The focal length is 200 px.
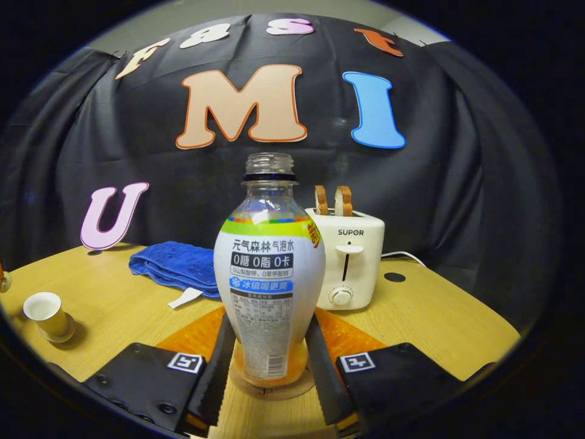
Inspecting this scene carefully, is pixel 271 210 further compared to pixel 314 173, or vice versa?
pixel 314 173

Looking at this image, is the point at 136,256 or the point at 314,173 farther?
the point at 314,173

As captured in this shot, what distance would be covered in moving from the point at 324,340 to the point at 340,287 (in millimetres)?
190

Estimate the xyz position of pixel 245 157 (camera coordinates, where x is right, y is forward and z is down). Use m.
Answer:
(-0.127, 0.509, -0.199)

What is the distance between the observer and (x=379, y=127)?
1.509ft

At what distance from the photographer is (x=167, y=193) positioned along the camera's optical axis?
54.1cm

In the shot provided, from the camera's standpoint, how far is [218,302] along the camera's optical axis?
0.981 ft

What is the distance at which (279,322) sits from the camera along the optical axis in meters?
0.09

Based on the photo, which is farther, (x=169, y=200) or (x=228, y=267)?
(x=169, y=200)

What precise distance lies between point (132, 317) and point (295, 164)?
534 mm

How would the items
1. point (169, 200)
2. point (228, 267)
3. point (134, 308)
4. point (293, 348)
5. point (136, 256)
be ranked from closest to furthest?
point (228, 267)
point (293, 348)
point (134, 308)
point (136, 256)
point (169, 200)

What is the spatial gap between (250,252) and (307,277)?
0.03 meters

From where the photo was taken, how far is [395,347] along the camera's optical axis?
0.07 m

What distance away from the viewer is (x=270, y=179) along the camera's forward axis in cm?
9.3

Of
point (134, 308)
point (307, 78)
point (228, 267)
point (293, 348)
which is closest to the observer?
point (228, 267)

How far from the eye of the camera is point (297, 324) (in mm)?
92

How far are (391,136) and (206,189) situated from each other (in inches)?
22.59

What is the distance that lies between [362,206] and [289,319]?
1.550 feet

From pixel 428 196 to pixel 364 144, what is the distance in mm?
256

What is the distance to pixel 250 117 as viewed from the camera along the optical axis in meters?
0.48

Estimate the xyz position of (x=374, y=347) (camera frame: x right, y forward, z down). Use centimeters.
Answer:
(4.7, 7.7, 7.7)

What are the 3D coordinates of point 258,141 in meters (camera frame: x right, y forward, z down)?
(-0.091, 0.497, -0.245)

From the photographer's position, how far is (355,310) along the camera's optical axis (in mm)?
290
